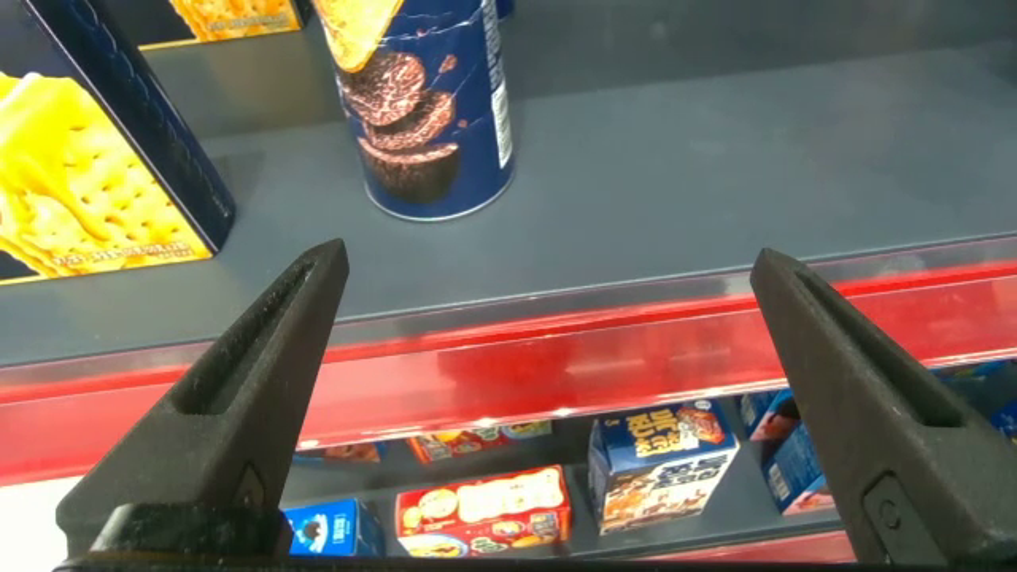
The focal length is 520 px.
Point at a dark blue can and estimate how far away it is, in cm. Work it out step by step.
Location: (426, 112)
Endpoints: (345, 111), (507, 104)
Span in pixels = sqrt((507 - 345)^2 + (111 - 104)^2) = 162 px
Physical span: about 6.0 cm
Depth = focal length * physical span / span in pixels = 520 * 6.0 / 162 = 19.3 cm
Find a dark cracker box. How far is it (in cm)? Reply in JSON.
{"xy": [96, 161], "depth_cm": 17.5}
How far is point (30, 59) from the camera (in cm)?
15.0
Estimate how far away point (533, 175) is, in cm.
22.9
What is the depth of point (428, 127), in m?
0.18
